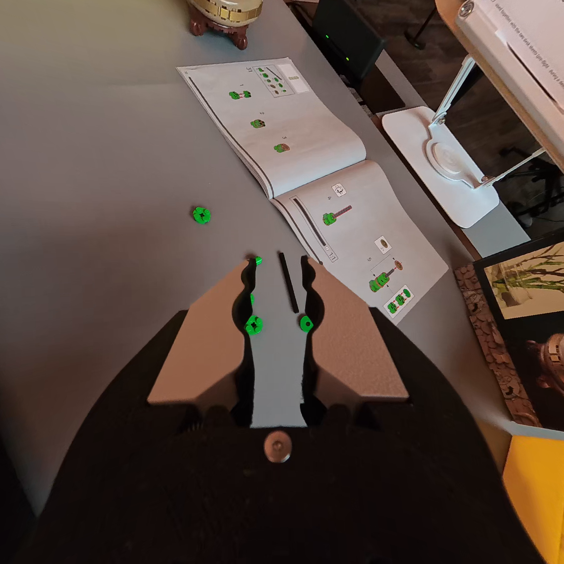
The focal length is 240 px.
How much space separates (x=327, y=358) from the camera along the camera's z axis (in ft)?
0.244

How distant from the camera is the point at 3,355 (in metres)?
0.153

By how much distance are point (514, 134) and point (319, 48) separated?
10.644 feet

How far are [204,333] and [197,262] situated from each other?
0.473ft

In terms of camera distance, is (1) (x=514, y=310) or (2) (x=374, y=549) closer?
(2) (x=374, y=549)

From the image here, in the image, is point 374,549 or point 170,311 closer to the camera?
point 374,549

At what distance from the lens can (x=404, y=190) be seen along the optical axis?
348 millimetres

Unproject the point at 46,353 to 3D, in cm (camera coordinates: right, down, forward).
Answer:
(-15.9, 4.8, 16.0)

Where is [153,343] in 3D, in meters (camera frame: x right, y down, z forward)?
(-0.043, 0.021, 0.080)

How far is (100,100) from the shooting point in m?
0.232

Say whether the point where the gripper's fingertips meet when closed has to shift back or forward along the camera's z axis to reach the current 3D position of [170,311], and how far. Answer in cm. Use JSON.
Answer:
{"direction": "forward", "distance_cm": 4.1}

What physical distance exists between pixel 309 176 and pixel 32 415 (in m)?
0.316

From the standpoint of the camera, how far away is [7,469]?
0.134 m

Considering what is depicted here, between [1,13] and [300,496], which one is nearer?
[300,496]

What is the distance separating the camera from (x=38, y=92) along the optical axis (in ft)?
0.703

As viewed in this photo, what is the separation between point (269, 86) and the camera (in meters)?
0.321

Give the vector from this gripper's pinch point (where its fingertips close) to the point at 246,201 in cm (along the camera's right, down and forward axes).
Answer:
(-3.7, -7.2, 9.9)

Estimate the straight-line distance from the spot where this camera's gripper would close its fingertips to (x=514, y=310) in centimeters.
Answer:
29.0

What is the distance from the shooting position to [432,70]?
2258mm

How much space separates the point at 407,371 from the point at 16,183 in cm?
29.1

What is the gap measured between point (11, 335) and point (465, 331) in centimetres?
43.5

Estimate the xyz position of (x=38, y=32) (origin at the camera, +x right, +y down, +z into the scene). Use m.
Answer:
(-0.240, -0.246, 0.233)

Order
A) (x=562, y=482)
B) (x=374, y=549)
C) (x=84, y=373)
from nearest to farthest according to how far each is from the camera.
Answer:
(x=374, y=549) < (x=84, y=373) < (x=562, y=482)

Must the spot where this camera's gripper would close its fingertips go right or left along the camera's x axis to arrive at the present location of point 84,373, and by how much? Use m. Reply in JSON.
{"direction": "left", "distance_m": 0.135}

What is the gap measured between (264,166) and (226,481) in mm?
273

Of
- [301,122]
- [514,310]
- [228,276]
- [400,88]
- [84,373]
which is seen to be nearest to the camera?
[228,276]

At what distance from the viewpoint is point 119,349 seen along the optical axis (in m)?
0.174
